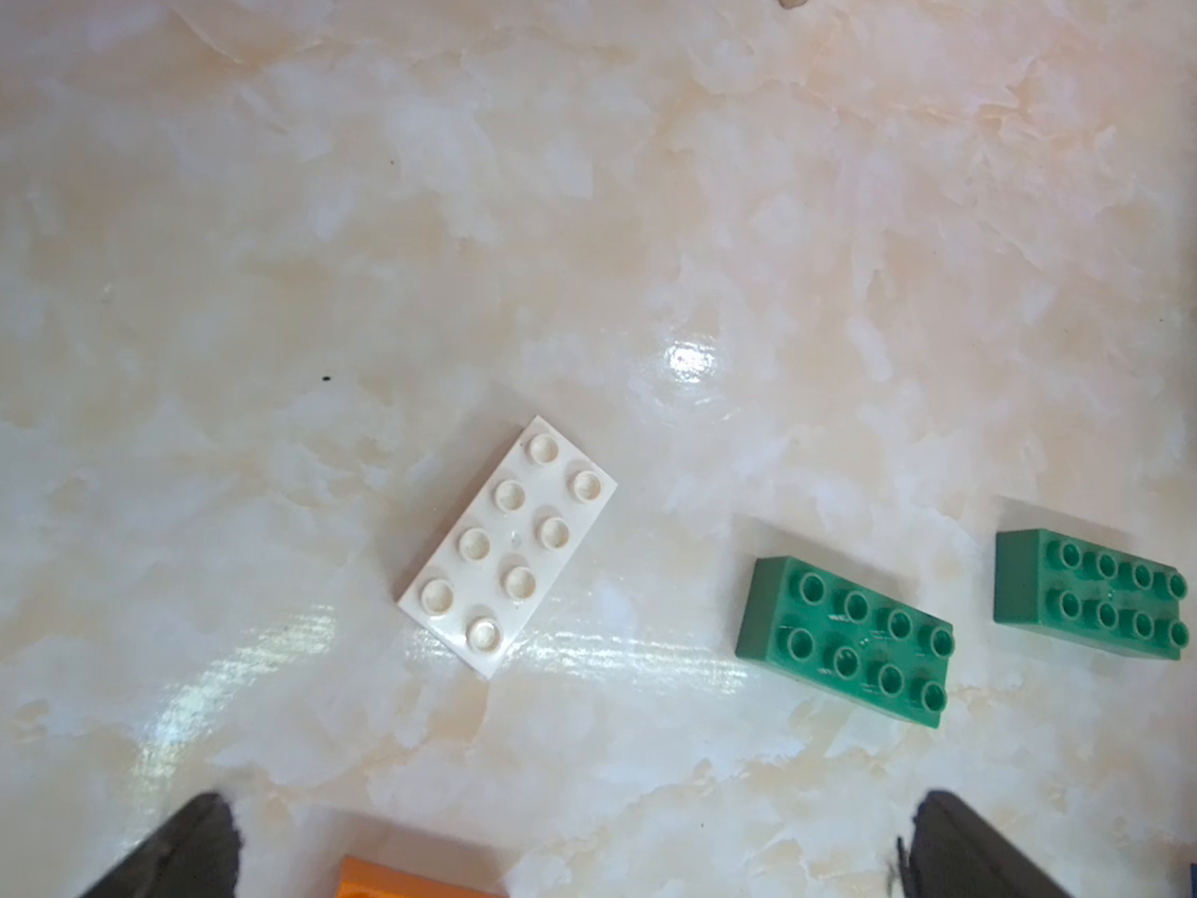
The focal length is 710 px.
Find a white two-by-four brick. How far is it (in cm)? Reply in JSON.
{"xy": [482, 584], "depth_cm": 19.5}
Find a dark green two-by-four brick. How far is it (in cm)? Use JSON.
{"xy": [841, 636], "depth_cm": 22.2}
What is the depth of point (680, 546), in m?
0.233
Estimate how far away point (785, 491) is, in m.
0.247
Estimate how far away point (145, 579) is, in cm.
19.0
